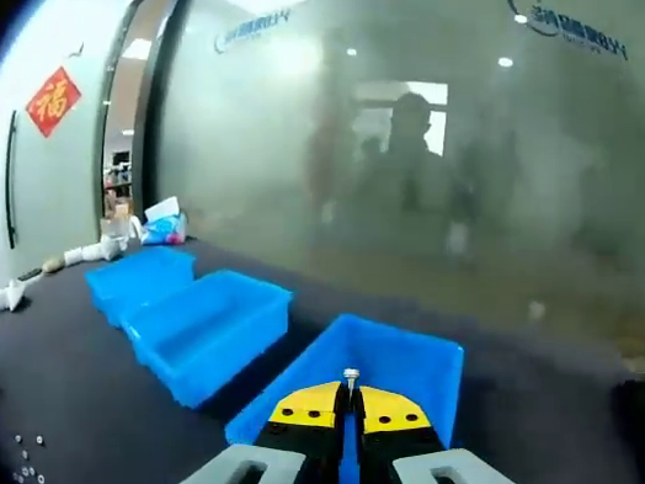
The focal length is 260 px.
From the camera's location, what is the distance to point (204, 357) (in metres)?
0.175

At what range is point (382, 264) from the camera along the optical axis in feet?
1.377

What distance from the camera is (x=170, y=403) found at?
16.9 cm

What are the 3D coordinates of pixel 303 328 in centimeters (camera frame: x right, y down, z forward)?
(-2.4, 10.4, 30.3)

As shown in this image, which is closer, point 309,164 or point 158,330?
point 158,330

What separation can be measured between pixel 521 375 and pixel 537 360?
0.159ft

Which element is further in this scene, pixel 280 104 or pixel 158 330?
pixel 280 104

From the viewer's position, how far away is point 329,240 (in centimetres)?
45.8

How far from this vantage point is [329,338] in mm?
212

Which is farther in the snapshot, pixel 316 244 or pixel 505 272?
pixel 316 244

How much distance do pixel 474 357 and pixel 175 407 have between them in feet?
1.037

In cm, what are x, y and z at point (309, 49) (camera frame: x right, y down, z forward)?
(-3.5, -35.6, 38.6)

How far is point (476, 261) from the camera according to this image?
340mm

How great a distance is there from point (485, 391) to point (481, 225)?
0.232 meters

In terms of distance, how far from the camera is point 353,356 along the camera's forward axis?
22.7cm

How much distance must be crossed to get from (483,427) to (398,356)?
10.7cm

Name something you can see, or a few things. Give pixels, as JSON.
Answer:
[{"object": "small screw", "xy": [350, 379]}]

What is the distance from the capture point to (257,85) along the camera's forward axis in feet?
1.491
